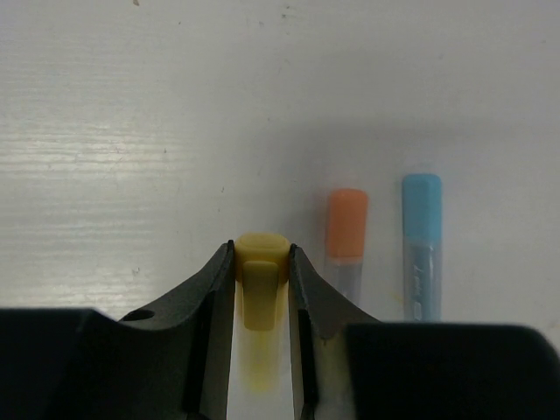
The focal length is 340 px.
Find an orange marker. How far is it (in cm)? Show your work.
Location: (346, 203)
Edges: (326, 244), (363, 247)
Span in pixels = √((363 − 326)² + (247 − 244)²) = 37 px
Actual span ≈ 2.3 cm
Depth = focal length × actual span / span in pixels = 340 × 2.3 / 37 = 21.1 cm
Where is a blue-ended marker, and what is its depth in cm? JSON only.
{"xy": [421, 187], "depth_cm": 21.4}
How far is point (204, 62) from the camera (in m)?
0.193
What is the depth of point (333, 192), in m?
0.208
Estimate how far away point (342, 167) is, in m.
0.218
